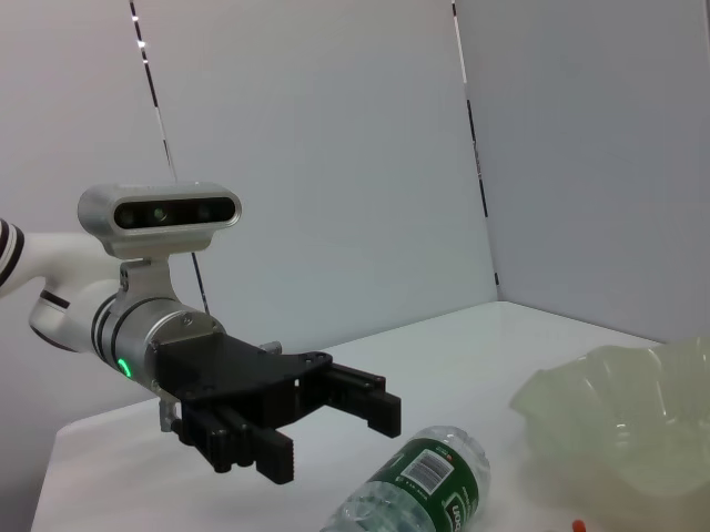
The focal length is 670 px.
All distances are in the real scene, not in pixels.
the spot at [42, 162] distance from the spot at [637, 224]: 0.65 m
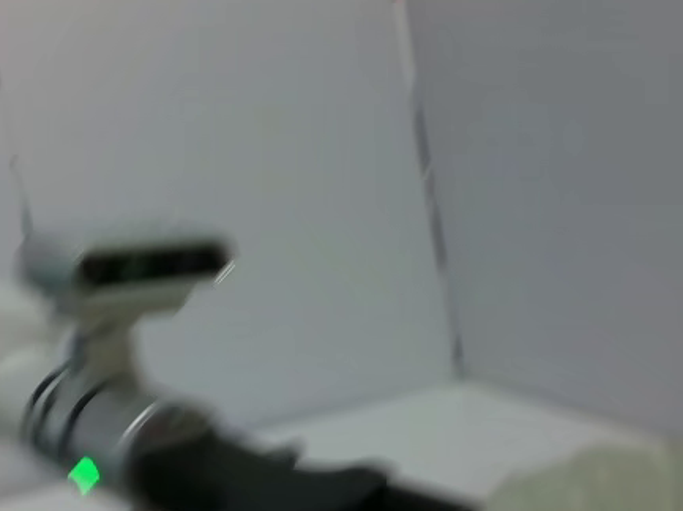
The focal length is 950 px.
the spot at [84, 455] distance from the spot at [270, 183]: 0.50 m
